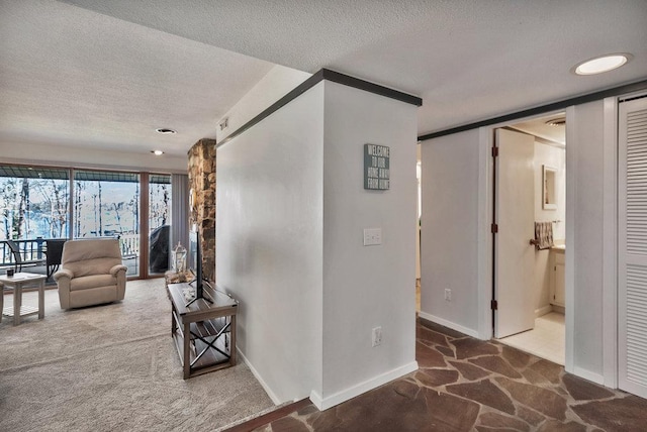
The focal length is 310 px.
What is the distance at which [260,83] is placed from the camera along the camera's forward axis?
2.72 meters

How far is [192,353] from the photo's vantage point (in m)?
3.04

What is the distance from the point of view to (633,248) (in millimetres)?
2146

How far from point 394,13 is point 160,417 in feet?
9.55

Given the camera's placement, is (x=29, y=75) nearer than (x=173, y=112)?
Yes

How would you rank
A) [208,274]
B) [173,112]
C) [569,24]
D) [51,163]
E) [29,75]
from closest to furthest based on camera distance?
[569,24] → [29,75] → [173,112] → [208,274] → [51,163]

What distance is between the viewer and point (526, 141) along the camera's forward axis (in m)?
3.28

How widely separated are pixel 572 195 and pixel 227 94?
10.3ft

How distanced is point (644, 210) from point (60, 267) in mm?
7236

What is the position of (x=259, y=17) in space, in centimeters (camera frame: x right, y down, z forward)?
(-30, -91, 141)

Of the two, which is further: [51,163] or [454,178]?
[51,163]

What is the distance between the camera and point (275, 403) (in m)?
2.46

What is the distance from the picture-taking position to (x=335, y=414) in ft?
6.17

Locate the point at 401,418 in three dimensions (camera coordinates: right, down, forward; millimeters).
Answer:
(475, 1228, 1855)

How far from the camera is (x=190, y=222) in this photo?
5.62 meters

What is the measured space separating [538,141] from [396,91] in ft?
7.84

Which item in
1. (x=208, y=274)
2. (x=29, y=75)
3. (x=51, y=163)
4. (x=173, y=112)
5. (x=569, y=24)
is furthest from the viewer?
(x=51, y=163)

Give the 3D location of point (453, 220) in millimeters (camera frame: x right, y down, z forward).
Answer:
(1402, 49, 3305)

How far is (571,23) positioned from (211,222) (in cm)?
437

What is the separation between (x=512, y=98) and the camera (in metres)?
2.47

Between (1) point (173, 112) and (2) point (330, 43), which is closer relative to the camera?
(2) point (330, 43)

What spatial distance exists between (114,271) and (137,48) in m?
3.85

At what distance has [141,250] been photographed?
6410 mm
